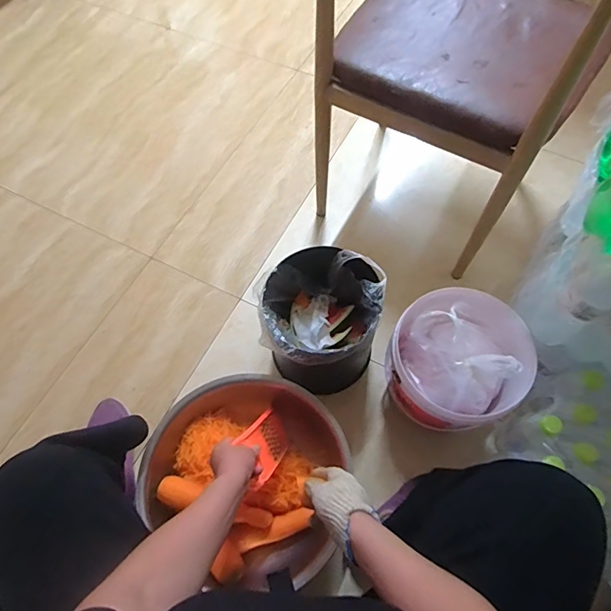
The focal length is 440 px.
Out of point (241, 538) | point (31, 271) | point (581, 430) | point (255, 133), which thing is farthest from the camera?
point (255, 133)

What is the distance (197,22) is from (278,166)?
28.80 inches

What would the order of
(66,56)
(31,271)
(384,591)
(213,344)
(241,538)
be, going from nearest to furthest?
(384,591) < (241,538) < (213,344) < (31,271) < (66,56)

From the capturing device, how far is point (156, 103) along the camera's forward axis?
1366 mm

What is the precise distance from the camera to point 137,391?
957mm

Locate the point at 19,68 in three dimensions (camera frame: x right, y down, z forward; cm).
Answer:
(-93.2, -77.4, 144.3)

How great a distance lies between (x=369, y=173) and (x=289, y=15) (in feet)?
2.555

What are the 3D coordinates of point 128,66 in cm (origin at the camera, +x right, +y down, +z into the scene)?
(-58.5, -79.4, 146.6)

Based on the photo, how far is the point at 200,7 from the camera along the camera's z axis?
62.08 inches

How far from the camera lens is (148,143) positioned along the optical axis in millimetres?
1289

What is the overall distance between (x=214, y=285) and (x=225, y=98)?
2.205 ft

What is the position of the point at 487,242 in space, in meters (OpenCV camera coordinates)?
(0.499, -0.171, 1.212)

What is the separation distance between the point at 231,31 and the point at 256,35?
0.090 meters

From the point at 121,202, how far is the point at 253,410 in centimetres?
70.0

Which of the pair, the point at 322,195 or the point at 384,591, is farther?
the point at 322,195

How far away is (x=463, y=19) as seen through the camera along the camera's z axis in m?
0.837

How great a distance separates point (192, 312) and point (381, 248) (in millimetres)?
496

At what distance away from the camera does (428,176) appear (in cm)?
123.0

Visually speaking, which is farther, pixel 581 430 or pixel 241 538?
pixel 241 538

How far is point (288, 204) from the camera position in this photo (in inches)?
47.02

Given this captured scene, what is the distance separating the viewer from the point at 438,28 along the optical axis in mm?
830

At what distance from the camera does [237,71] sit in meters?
1.432
